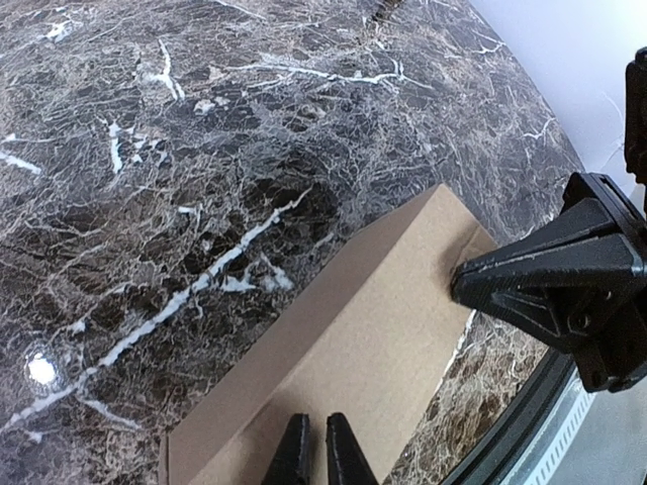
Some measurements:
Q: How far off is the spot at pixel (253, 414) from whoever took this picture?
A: 3.9 in
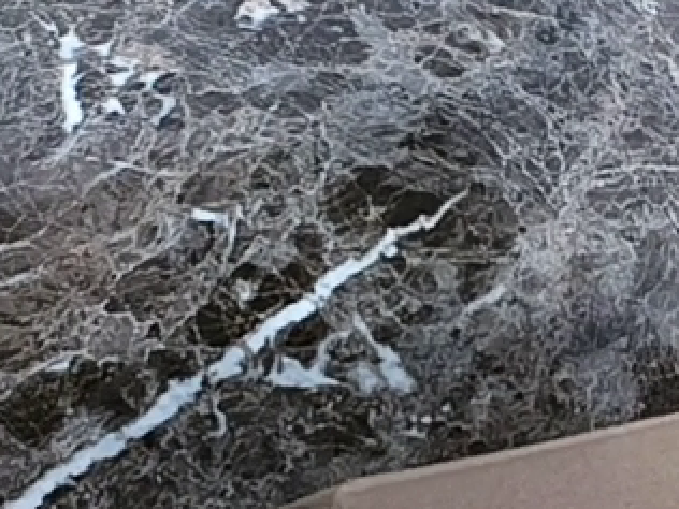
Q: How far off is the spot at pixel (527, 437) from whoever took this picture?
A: 8.8 in
